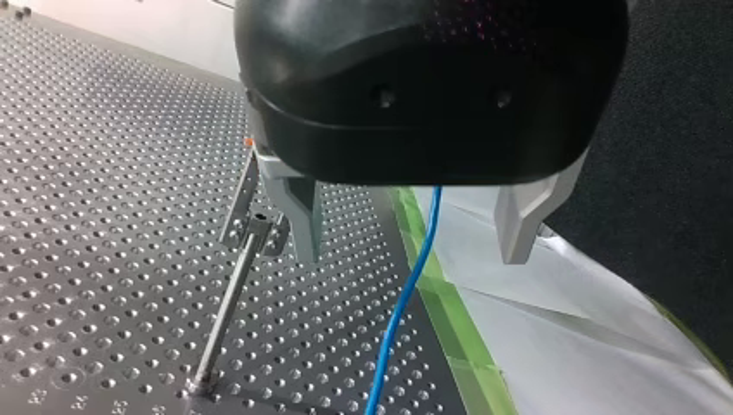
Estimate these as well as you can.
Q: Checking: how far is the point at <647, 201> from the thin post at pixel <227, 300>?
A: 27.6 inches
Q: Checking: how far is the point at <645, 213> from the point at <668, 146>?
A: 4.0 inches
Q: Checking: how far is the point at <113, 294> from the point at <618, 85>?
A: 30.6 inches
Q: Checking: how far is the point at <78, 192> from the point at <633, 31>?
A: 31.4 inches
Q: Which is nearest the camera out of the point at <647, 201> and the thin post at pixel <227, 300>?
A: the thin post at pixel <227, 300>
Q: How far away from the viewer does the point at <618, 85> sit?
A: 32.5 inches
